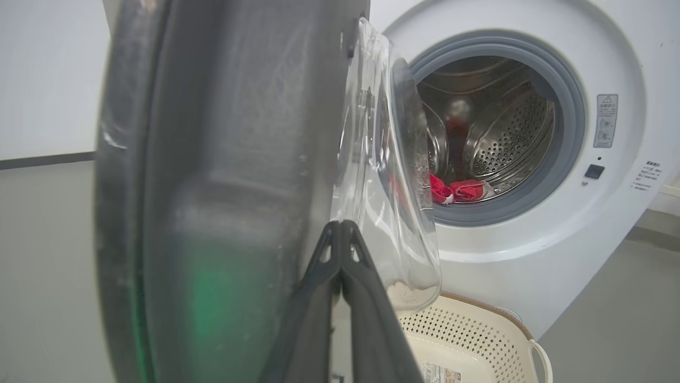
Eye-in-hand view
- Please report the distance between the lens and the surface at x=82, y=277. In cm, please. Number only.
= 66.5
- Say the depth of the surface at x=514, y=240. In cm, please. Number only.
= 49.5
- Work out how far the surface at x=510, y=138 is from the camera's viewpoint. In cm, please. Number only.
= 68.2
